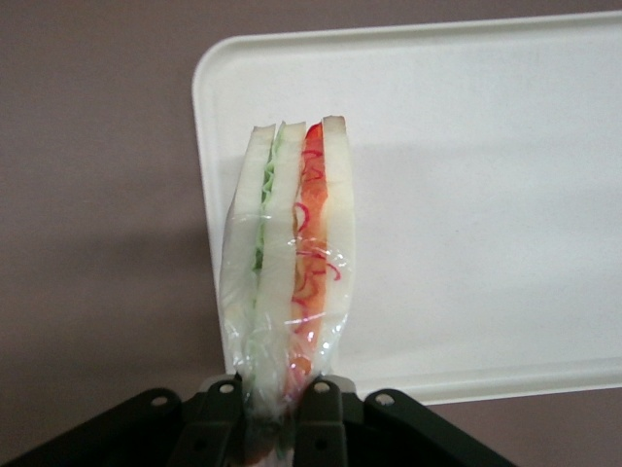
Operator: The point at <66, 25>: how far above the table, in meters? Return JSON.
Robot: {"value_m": 0.000}
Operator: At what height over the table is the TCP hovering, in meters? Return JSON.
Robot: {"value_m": 0.116}
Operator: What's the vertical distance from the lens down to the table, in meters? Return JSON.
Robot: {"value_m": 0.270}
